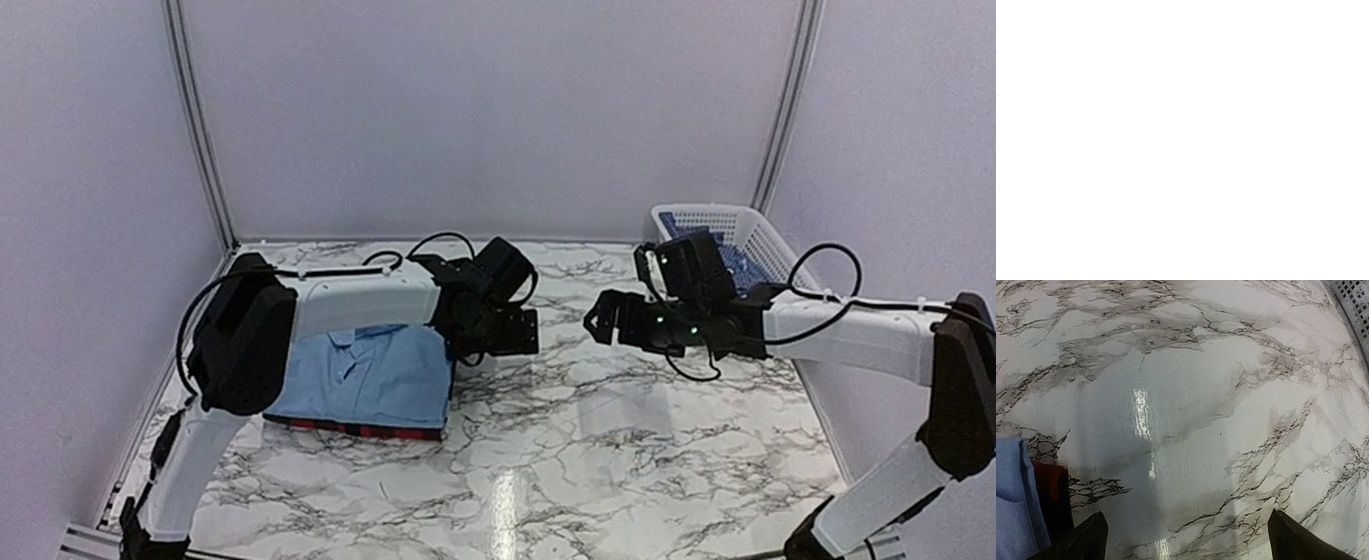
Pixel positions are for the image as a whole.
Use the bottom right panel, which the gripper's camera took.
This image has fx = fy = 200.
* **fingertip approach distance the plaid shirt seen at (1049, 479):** 1 cm
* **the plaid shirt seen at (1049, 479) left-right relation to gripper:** left
